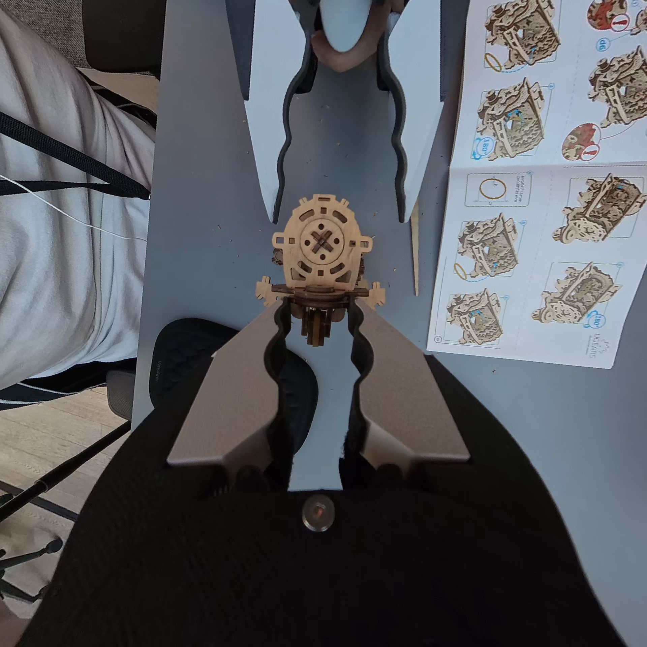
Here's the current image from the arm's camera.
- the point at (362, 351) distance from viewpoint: 0.102 metres
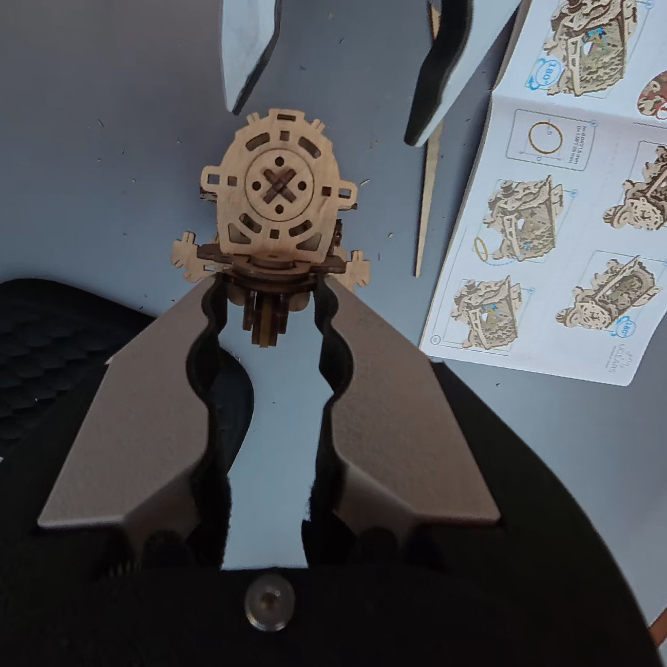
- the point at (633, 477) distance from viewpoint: 0.331 metres
